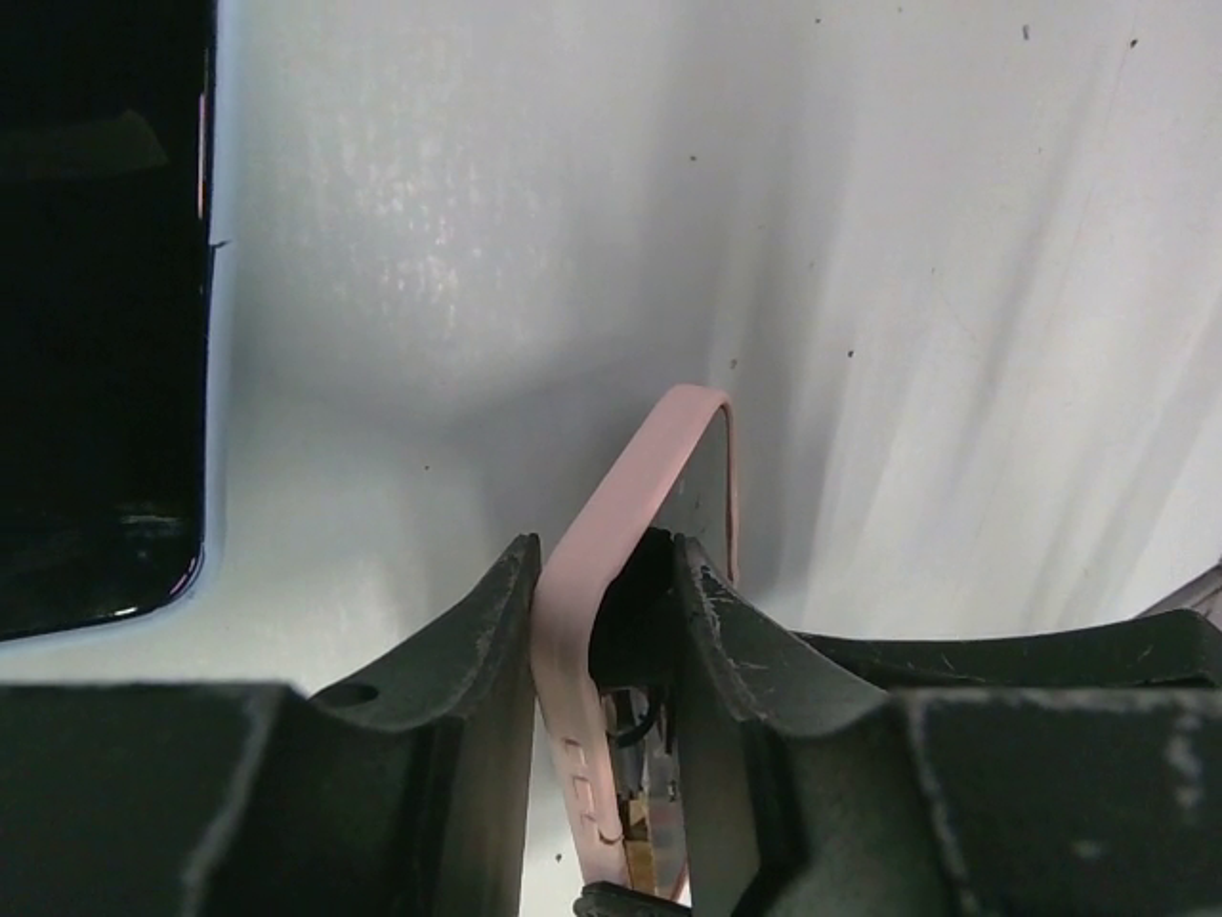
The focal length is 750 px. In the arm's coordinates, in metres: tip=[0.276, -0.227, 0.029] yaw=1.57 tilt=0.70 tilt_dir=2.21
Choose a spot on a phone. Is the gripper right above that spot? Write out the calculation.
Phone: pixel (669, 482)
Going straight down, the gripper lands at: (608, 553)
Error right in the picture ≈ 0.008 m
Error up in the picture ≈ 0.018 m
Picture right, in the arm's axes = (cos(yaw), sin(yaw)) = (cos(1.57), sin(1.57)) = (0.001, 1.000)
Picture up, in the arm's axes = (-sin(yaw), cos(yaw)) = (-1.000, 0.001)
Move = error right × picture right + error up × picture up = 0.008 × (0.001, 1.000) + 0.018 × (-1.000, 0.001) = (-0.018, 0.008) m
New position = tip + move = (0.276, -0.227) + (-0.018, 0.008) = (0.258, -0.219) m
Distance to move = √((-0.018)² + 0.008²) = 0.01970 m
Lined up (within 0.02 m)? 0.01970 < 0.02, so yes
